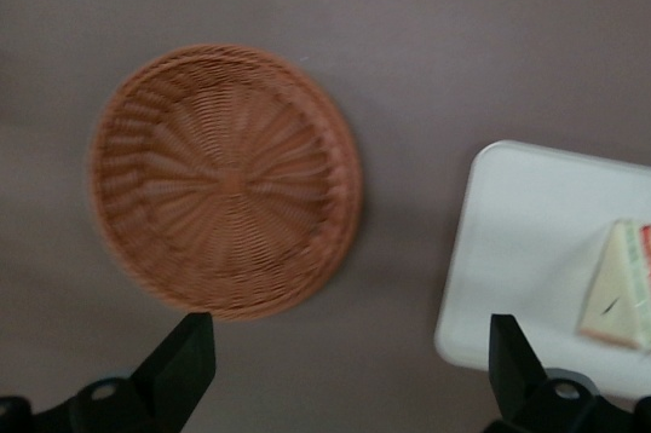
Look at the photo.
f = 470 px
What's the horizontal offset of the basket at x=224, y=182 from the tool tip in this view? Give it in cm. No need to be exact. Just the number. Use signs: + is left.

17

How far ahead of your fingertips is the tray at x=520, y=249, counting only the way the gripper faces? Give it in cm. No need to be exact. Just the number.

36

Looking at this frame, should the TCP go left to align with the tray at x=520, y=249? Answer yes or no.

no

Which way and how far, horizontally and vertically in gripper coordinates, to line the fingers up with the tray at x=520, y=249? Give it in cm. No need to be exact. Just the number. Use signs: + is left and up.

(-16, -10)

